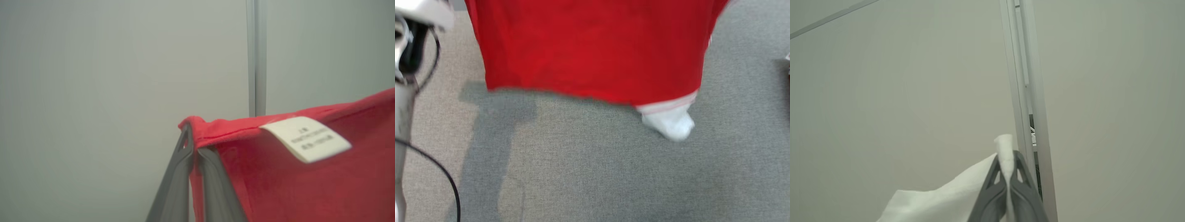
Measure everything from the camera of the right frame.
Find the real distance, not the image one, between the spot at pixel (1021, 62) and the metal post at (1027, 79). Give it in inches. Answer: About 1.7 inches apart.
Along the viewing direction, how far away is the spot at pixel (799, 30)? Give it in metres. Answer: Looks like 0.689 metres.
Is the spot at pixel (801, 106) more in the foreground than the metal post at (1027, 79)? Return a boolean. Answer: false
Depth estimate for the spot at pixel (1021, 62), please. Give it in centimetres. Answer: 49.3 centimetres, roughly.
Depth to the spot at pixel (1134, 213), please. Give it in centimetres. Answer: 37.9 centimetres, roughly.
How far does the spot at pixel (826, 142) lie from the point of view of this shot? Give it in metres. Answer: 0.662 metres from the camera.
